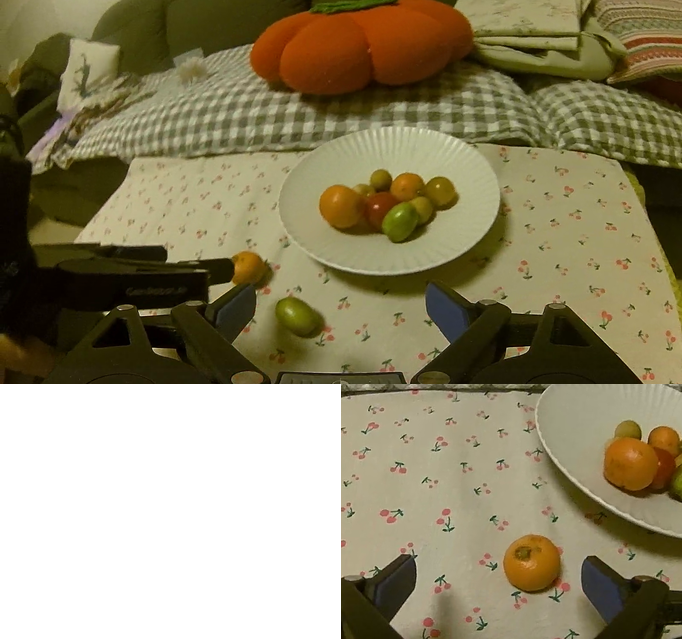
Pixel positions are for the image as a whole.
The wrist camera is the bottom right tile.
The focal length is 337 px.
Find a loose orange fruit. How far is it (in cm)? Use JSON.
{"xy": [531, 563], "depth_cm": 19.2}
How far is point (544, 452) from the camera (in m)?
0.289
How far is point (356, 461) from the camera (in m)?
0.270
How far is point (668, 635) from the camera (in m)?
0.185
